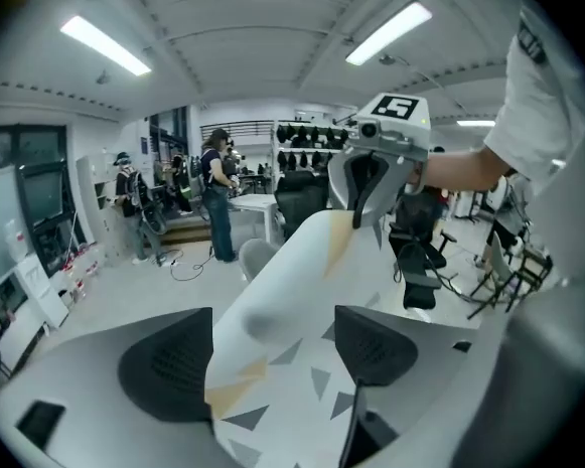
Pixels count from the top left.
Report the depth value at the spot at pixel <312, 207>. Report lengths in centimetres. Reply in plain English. The camera sees the spot at pixel <312, 207> at a depth of 149.1 cm.
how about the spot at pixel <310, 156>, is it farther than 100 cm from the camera Yes
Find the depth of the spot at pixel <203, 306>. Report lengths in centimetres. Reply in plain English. Looking through the camera, the spot at pixel <203, 306> is about 121.9 cm away.
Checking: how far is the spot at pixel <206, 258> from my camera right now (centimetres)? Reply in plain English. The spot at pixel <206, 258> appears at a camera distance of 194.8 cm.
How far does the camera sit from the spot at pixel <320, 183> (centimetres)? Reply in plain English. From where the picture was taken, the spot at pixel <320, 183> is about 223.8 cm away.
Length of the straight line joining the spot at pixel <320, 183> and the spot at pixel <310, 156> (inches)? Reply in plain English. distance from the spot at pixel <320, 183> to the spot at pixel <310, 156> is roughly 22.3 in
